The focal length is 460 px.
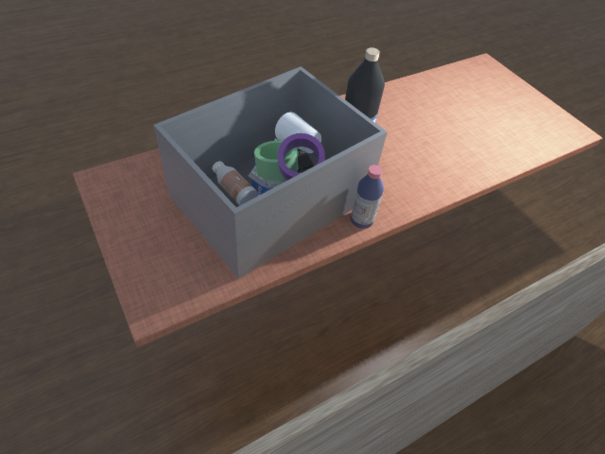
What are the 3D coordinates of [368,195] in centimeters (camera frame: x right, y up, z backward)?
(14.6, 7.1, -103.2)

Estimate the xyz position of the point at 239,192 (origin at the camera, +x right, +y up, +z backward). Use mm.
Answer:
(-142, 78, -1046)

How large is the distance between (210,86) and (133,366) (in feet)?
5.396

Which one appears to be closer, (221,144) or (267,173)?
(267,173)

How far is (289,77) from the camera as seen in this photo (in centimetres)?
113.0

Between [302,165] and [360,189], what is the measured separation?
0.172 metres

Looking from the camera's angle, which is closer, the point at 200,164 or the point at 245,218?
the point at 245,218

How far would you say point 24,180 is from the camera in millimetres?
2091

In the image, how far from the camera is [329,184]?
99.7 centimetres

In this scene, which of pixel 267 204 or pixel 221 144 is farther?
pixel 221 144

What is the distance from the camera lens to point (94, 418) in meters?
1.486

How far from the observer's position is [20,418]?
4.822 feet

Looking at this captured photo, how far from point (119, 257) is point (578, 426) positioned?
1586mm

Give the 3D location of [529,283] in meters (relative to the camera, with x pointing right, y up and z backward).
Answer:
(0.955, -0.236, -1.945)

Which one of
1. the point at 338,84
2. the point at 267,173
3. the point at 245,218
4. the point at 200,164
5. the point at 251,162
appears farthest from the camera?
the point at 338,84

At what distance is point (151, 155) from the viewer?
1224mm

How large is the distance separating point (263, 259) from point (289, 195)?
181 millimetres

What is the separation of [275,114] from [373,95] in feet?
0.847

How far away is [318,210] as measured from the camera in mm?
1041

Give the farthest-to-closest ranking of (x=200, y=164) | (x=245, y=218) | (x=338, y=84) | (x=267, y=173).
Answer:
(x=338, y=84) > (x=200, y=164) > (x=267, y=173) > (x=245, y=218)

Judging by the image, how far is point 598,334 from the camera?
1817 millimetres

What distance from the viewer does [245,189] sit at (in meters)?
1.045

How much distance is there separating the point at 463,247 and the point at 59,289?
1666mm
